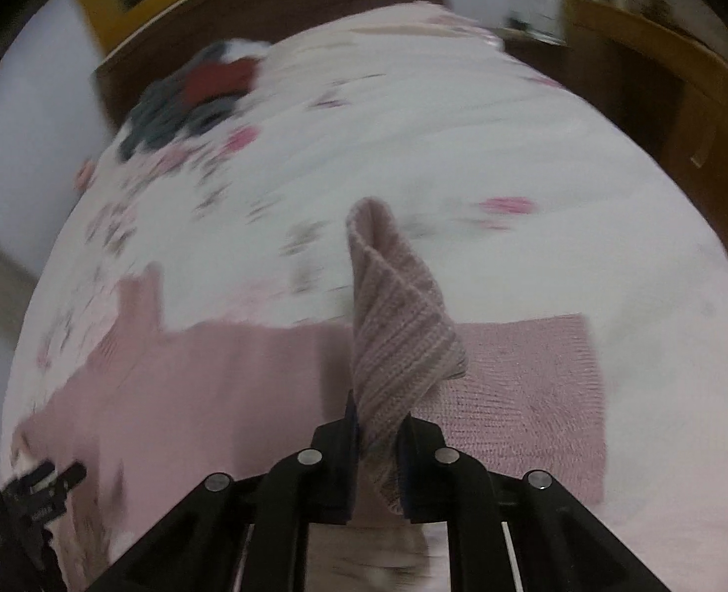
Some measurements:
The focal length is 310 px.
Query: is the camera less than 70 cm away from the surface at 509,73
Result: yes
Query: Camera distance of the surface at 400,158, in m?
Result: 0.313 m
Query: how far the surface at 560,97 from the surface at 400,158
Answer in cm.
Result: 34.5 cm
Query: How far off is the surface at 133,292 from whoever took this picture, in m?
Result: 0.362 m
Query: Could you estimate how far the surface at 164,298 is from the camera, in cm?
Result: 32.7 cm
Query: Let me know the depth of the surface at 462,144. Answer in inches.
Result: 12.0 in
